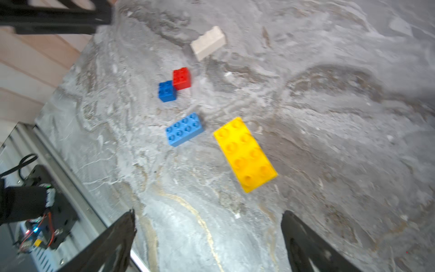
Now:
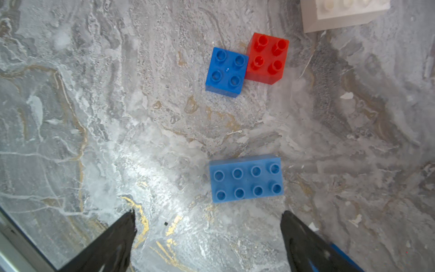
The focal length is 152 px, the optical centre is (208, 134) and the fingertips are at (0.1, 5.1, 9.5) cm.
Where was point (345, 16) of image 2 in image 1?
[207, 47]
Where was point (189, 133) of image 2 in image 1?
[159, 123]
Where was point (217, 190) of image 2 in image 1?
[168, 137]
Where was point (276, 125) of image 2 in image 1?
[198, 102]
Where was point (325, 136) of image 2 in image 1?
[223, 96]
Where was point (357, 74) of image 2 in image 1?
[229, 63]
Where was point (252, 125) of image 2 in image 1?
[186, 107]
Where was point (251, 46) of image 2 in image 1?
[173, 76]
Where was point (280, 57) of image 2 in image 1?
[185, 74]
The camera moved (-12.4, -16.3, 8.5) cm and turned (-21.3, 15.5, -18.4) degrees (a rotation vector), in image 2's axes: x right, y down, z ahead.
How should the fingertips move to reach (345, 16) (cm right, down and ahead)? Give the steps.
Match in image 1: (207, 47)
Lens distortion: small
Corrected for the turn = (207, 47) rotated by (21.3, -15.5, 18.4) degrees = (208, -57)
Shift in x = 208 − 345 = -137 px
Pixels from centre = 208 − 208 = 0 px
Depth = (focal length × move right − pixels from centre × move ahead) / shift = (152 × (-12.4) − 0 × 8.5) / (-137) = (-1884.8 − 0) / (-137) = -1884.8 / (-137) = 13.8 cm
Right of the camera ≈ 12.4 cm
Down from the camera ≈ -10.0 cm
From the fingertips = (right, down, depth) − fingertips = (12.4, -10.0, 13.8) − (0.1, 5.1, 9.5) = (12.3, -15.1, 4.3) cm
Would the fingertips close on that exact spot? no
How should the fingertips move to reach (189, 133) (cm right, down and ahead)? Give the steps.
Match in image 1: (159, 123)
Lens distortion: small
Corrected for the turn = (159, 123) rotated by (21.3, -15.5, 18.4) degrees = (116, 28)
Shift in y = 28 − 133 = -105 px
Pixels from centre = 28 − 134 = -106 px
Depth = (focal length × move down − pixels from centre × move ahead) / shift = (152 × (-16.3) − (-106) × 8.5) / (-105) = (-2477.6 − (-901)) / (-105) = -1576.6 / (-105) = 15.0 cm
Right of the camera = (x − centre x) × depth / focal length = (189 − 208) × 15.0 / 152 = -1.9 cm
Down from the camera = (y − centre y) × depth / focal length = (133 − 134) × 15.0 / 152 = -0.1 cm
From the fingertips = (right, down, depth) − fingertips = (-1.9, -0.1, 15.0) − (0.1, 5.1, 9.5) = (-2.0, -5.2, 5.5) cm
Would the fingertips close on that exact spot? no
